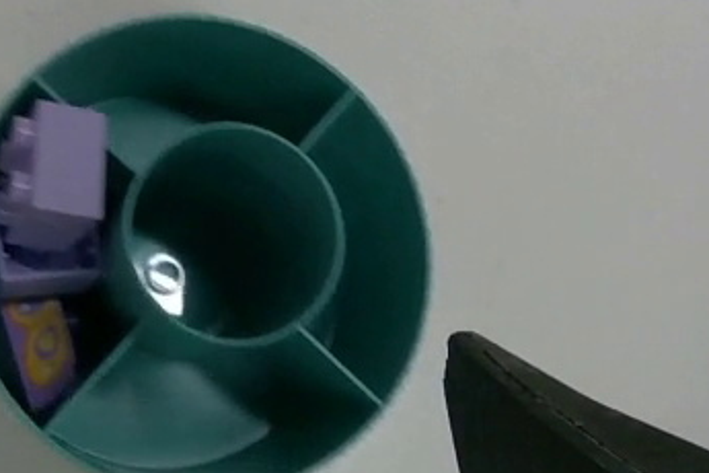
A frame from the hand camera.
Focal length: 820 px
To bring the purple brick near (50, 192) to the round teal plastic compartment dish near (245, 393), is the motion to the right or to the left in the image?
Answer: Right
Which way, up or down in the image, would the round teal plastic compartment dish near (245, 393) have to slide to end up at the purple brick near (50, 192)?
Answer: Up
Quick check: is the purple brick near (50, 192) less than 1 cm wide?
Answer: Nope
